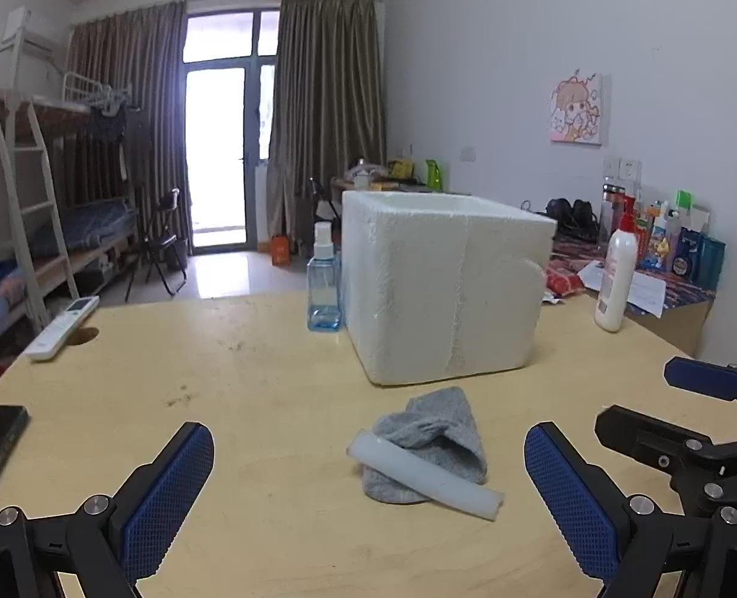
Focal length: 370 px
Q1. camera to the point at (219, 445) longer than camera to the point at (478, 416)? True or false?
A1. false

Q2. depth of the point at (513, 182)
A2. ~1.70 m

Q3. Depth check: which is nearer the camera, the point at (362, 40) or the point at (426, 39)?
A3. the point at (426, 39)

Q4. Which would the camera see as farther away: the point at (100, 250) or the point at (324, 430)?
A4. the point at (100, 250)

